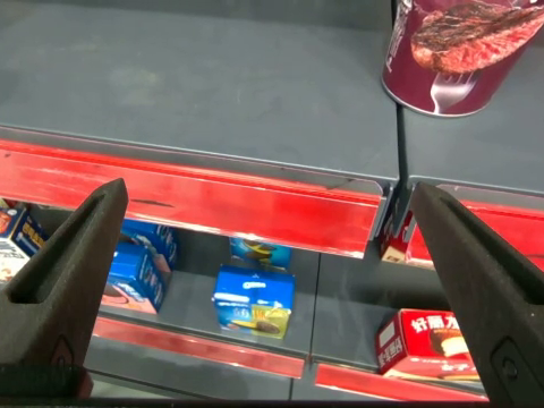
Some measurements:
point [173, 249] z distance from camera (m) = 0.60
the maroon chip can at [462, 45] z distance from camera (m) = 0.19
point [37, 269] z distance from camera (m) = 0.08
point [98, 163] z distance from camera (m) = 0.21
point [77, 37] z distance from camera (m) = 0.27
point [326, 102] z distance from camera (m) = 0.24
